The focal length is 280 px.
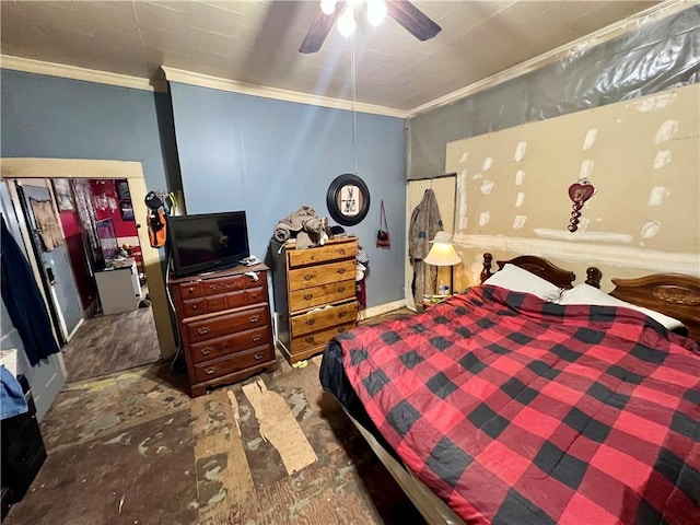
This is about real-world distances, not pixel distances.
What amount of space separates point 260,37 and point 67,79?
162cm

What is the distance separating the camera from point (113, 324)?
3742mm

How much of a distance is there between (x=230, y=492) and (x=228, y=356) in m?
1.02

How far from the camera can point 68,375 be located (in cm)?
255

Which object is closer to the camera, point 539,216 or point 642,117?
point 642,117

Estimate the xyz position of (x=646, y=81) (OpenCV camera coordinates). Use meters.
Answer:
(1.90, -1.16, 1.77)

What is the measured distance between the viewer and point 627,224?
191 cm

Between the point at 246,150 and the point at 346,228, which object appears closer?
the point at 246,150

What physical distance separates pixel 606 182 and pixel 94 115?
398 cm

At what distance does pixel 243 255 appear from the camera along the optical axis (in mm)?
2637

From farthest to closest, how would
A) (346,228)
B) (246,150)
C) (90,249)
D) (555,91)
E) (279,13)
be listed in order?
(90,249), (346,228), (246,150), (555,91), (279,13)

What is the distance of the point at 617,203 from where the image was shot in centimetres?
194

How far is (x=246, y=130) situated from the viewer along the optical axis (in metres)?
2.65

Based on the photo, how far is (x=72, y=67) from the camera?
2117 mm

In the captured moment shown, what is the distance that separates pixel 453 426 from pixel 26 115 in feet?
11.4

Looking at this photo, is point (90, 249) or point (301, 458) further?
point (90, 249)

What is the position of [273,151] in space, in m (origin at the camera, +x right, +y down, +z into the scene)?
(-0.78, -1.13, 2.81)

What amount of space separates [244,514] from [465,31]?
3147 millimetres

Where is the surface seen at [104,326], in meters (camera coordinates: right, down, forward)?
(-3.27, 0.85, 3.67)

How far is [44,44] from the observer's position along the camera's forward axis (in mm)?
1820

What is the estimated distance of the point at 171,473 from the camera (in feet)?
5.36

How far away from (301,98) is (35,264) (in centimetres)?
280

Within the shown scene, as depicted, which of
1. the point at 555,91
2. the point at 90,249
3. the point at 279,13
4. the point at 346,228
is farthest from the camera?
the point at 90,249
